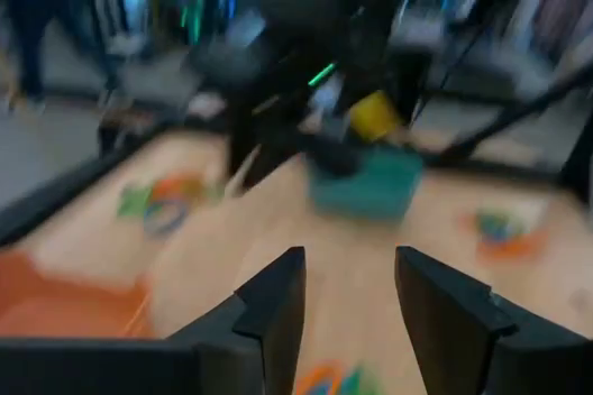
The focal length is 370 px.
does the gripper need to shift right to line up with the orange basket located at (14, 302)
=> No.
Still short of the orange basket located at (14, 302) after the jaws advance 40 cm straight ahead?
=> No.
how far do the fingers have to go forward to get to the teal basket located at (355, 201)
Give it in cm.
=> Estimated 35.8 cm.
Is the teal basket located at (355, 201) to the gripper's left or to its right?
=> Right, I think.
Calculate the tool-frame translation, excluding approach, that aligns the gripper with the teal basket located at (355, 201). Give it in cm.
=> Go 3.9 cm right and 10.4 cm down.
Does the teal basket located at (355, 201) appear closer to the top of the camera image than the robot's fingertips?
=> Yes.
